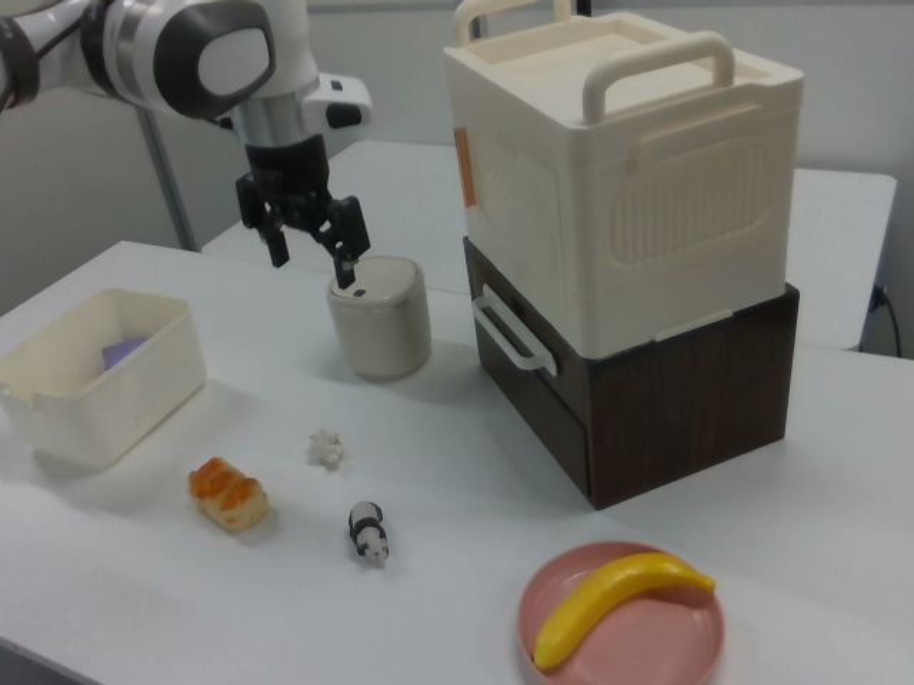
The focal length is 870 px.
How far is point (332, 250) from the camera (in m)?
0.872
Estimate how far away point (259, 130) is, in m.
0.781
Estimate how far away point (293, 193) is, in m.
0.828
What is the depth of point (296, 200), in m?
0.859
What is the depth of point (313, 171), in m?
0.828
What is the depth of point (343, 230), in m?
0.844
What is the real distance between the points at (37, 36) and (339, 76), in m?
0.264
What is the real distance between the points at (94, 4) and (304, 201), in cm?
24.9
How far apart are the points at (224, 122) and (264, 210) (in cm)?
13.8
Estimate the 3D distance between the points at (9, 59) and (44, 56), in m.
0.033
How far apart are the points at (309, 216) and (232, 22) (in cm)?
22.3
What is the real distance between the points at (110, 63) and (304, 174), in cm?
19.8
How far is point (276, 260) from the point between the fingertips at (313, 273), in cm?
4.5
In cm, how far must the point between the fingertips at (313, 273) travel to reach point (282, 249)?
4.7
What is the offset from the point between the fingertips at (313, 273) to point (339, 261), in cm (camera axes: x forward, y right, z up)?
-5.0, 3.4, 0.8
